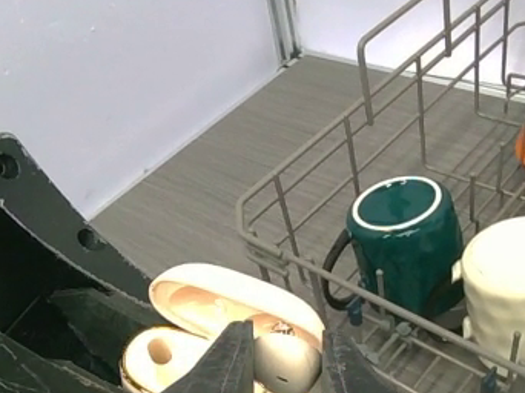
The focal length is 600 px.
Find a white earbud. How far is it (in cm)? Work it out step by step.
Location: (286, 363)
Opposite edges: (256, 339), (310, 386)
Span in pixels = √((310 - 256)² + (386 - 339)²) = 72 px
Physical span ≈ 1.7 cm
Depth = focal length · physical span / span in pixels = 600 · 1.7 / 72 = 14.2 cm
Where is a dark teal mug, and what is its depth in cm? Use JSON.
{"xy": [402, 229], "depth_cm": 42.7}
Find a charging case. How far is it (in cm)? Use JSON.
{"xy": [200, 298], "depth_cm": 16.8}
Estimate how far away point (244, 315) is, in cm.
16.5
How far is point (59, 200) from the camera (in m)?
0.185
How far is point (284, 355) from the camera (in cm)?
14.4
